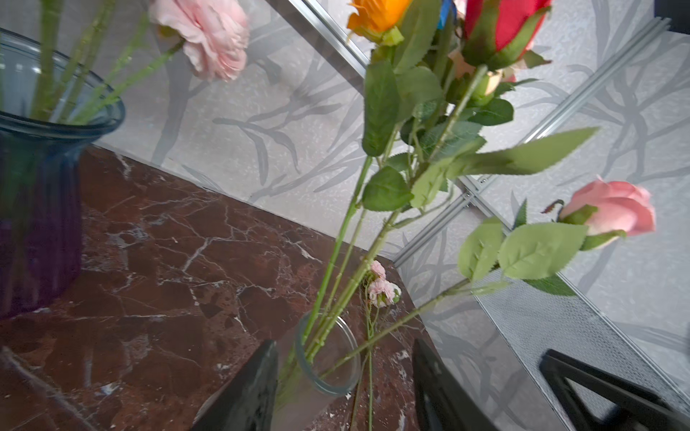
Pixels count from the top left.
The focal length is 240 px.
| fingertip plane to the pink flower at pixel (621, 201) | 11.2cm |
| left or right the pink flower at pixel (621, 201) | Right |
